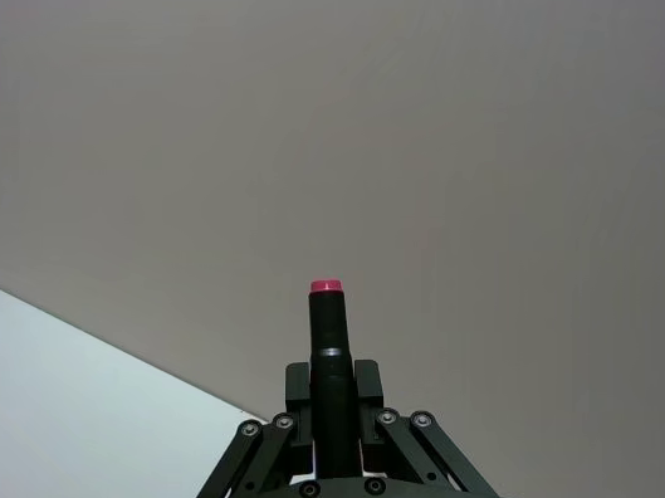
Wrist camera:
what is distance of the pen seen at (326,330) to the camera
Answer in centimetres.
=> 16.0 centimetres.
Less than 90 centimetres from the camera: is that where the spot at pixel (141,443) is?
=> Yes.
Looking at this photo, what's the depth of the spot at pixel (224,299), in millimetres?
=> 464 millimetres.
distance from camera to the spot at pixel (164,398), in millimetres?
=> 466 millimetres.
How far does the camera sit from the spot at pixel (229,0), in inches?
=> 15.1 inches.
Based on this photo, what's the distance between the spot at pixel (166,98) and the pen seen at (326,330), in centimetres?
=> 35.2 centimetres.
